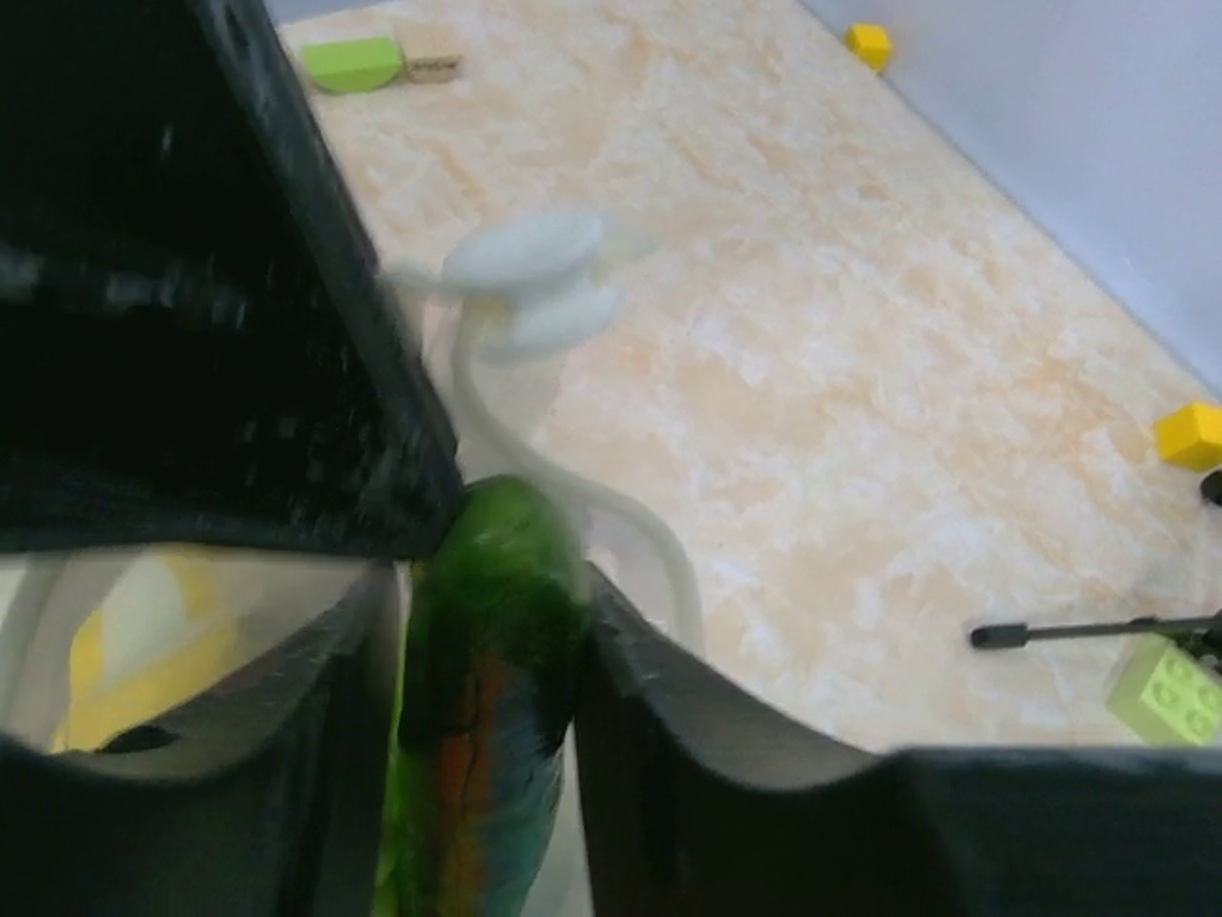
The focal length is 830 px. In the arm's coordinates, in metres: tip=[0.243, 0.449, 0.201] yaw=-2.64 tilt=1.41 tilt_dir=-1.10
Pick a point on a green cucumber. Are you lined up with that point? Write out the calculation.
Green cucumber: pixel (487, 612)
Going straight down, the gripper lands at: (402, 773)
Error right in the picture ≈ -0.007 m, after correcting for the viewing angle (in raw pixels, the point is right of the landing spot)
Error up in the picture ≈ -0.023 m, after correcting for the viewing angle (in raw pixels, the point is above the landing spot)
Picture right, in the arm's axes = (cos(yaw), sin(yaw)) = (cos(-2.64), sin(-2.64)) = (-0.877, -0.481)
Picture up, in the arm's axes = (-sin(yaw), cos(yaw)) = (0.481, -0.877)
Move = error right × picture right + error up × picture up = -0.007 × (-0.877, -0.481) + (-0.023) × (0.481, -0.877) = (-0.005, 0.024) m
Goal = tip + move = (0.243, 0.449) + (-0.005, 0.024) = (0.238, 0.473) m
Length of the move = √((-0.005)² + 0.024²) = 0.025 m
Lined up (within 0.02 m)? 0.025 ≥ 0.02, so no
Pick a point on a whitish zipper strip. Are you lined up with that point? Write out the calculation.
Whitish zipper strip: pixel (676, 549)
Going straight down, the gripper lands at: (402, 773)
Error right in the picture ≈ 0.116 m
Error up in the picture ≈ 0.099 m
Picture right, in the arm's axes = (cos(yaw), sin(yaw)) = (cos(-2.64), sin(-2.64)) = (-0.877, -0.481)
Picture up, in the arm's axes = (-sin(yaw), cos(yaw)) = (0.481, -0.877)
Move = error right × picture right + error up × picture up = 0.116 × (-0.877, -0.481) + 0.099 × (0.481, -0.877) = (-0.054, -0.143) m
Goal = tip + move = (0.243, 0.449) + (-0.054, -0.143) = (0.189, 0.306) m
Length of the move = √((-0.054)² + (-0.143)²) = 0.153 m
Lined up (within 0.02 m)? 0.153 ≥ 0.02, so no
